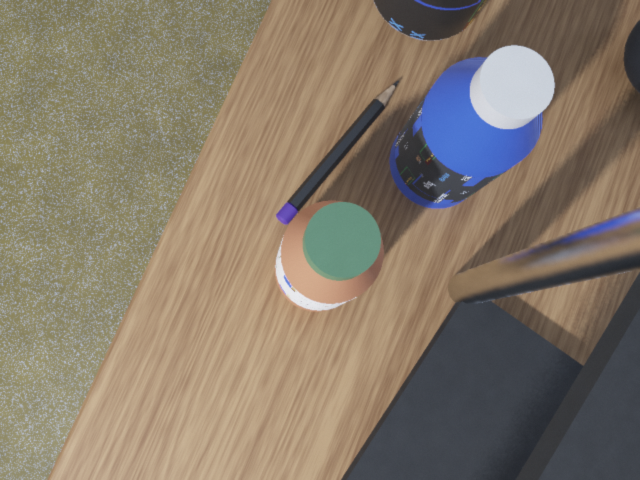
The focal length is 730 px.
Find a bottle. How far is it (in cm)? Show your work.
Location: (472, 126)
Opposite edges: (433, 86), (512, 165)
Size in the image = √((512 - 433)² + (165 - 86)²) = 112 px
Actual size ≈ 4.9 cm
Distance from the camera = focal length × actual size / size in the image = 730 × 4.9 / 112 = 31.9 cm
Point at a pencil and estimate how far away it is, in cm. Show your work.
Location: (334, 157)
Opposite edges: (280, 221), (398, 80)
Size in the image = √((398 - 280)² + (221 - 80)²) = 184 px
Actual size ≈ 10.4 cm
Distance from the camera = focal length × actual size / size in the image = 730 × 10.4 / 184 = 41.3 cm
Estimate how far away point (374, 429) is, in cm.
37.7
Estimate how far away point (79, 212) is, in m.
1.19
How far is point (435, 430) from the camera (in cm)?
37.1
